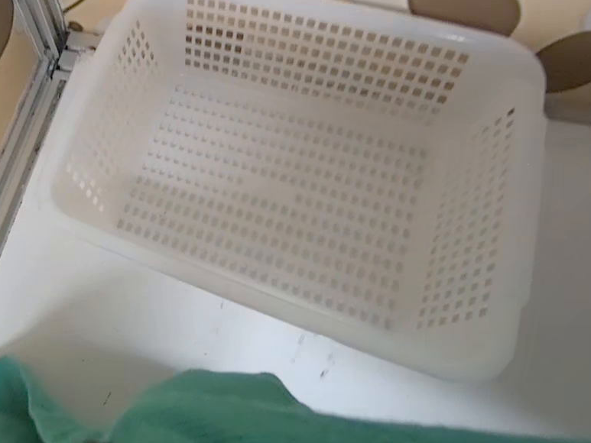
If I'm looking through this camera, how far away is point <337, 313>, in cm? I'd estimate 44.4 centimetres.
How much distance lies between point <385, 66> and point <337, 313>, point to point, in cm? About 21.7 centimetres, straight-line.
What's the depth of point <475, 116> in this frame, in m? Looks like 0.526 metres.
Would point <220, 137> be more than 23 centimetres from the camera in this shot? yes
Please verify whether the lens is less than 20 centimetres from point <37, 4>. no
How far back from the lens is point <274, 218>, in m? Somewhere near 0.508 metres.
